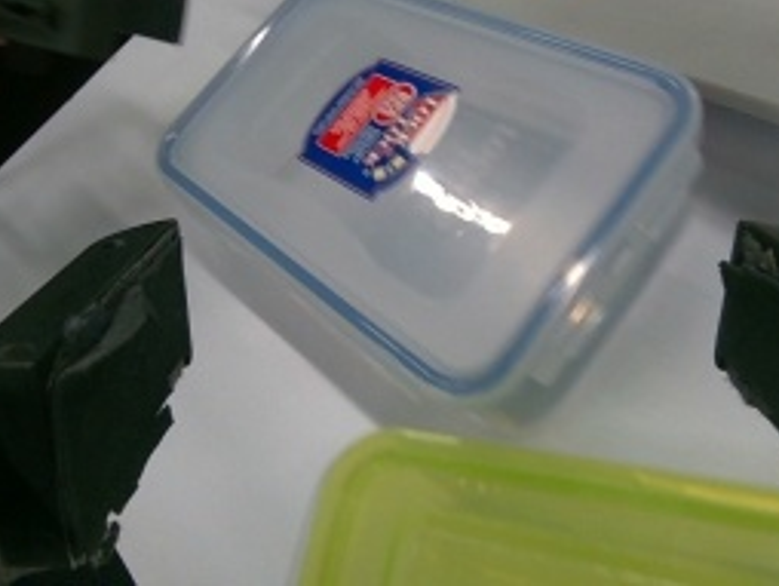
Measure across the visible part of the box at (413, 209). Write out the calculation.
Real size ~ 15.3 cm
Edges: (357, 390), (474, 15)
Apparent size = sqrt((474 - 357)**2 + (390 - 15)**2) = 393 px
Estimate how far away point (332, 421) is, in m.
0.266
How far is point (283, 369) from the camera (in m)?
0.286
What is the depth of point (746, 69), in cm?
25.6
